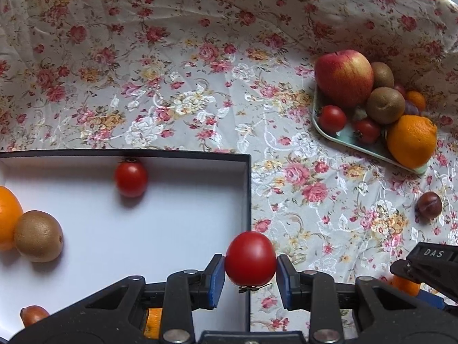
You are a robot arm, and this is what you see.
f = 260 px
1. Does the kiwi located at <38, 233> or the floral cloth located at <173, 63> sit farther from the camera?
I think the floral cloth.
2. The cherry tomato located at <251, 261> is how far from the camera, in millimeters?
It's roughly 135 mm from the lens.
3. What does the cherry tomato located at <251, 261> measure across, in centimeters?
Around 2.9 cm, I'd say.
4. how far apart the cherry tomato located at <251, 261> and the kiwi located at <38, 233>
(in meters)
Best guess: 0.205 m.
